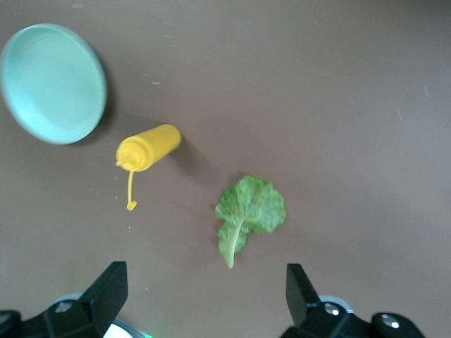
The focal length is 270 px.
Which side of the lettuce leaf is the yellow squeeze bottle on in the image, left or right?
Left
Ignoring horizontal offset, is the lettuce leaf down or up from the yellow squeeze bottle in the frame?
Down
Is it true that advancing the gripper 30 cm would make its fingertips overshoot the yellow squeeze bottle? Return a boolean.
True
